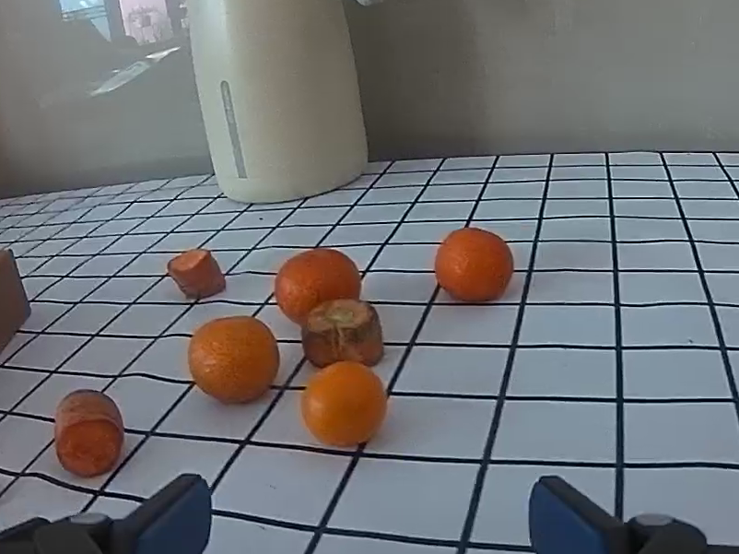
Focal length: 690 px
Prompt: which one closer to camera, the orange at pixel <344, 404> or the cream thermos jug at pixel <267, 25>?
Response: The orange.

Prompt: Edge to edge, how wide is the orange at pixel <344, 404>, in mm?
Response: 32 mm.

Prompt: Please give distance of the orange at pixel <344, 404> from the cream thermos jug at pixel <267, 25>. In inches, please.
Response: 14.0 in.

